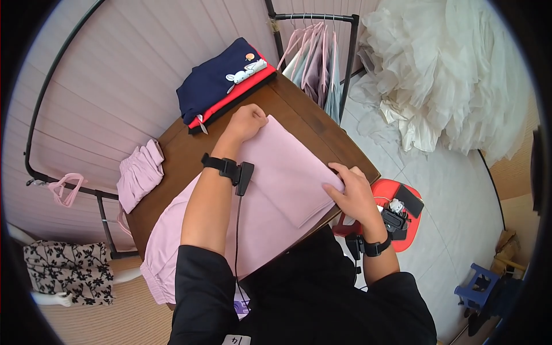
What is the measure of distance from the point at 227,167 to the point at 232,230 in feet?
0.554

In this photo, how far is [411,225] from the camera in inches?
21.64

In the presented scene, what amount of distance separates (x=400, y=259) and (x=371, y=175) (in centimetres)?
104.2

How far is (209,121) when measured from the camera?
1.549 feet

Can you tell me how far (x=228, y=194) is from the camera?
0.306 m

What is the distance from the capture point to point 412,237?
0.546m

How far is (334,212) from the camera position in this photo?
0.369 m

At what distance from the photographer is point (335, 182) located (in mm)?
364

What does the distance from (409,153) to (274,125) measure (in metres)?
1.083

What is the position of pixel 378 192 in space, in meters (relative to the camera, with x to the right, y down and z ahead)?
(0.424, 0.090, 0.632)

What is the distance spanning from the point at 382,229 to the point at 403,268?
3.643 feet

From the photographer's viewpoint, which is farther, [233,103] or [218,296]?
[233,103]

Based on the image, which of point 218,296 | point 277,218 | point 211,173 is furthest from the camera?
point 277,218

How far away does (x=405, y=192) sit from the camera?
2.895 feet

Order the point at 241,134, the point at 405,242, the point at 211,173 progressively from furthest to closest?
1. the point at 405,242
2. the point at 241,134
3. the point at 211,173

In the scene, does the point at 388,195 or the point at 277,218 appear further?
the point at 388,195

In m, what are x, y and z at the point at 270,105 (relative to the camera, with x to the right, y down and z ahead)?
(-0.011, -0.183, 0.473)

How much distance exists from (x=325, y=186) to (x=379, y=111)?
1035 millimetres

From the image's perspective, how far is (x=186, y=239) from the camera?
247 mm

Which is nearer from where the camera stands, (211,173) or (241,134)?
(211,173)

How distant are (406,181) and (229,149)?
123.2cm

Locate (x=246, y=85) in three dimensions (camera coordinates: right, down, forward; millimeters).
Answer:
(-75, -228, 434)

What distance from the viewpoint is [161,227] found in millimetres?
433
